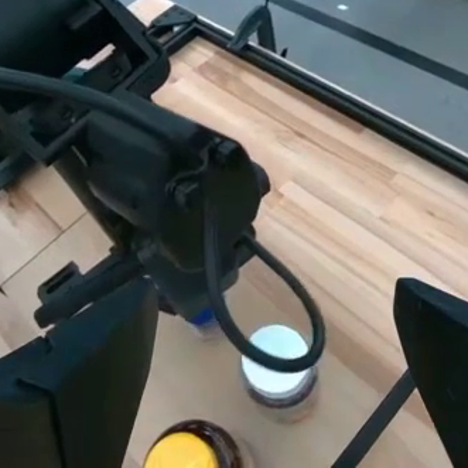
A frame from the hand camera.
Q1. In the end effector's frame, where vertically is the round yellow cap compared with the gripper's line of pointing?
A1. down by 7 inches

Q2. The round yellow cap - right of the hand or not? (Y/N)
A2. N

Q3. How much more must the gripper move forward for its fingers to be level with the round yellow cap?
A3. 5 inches

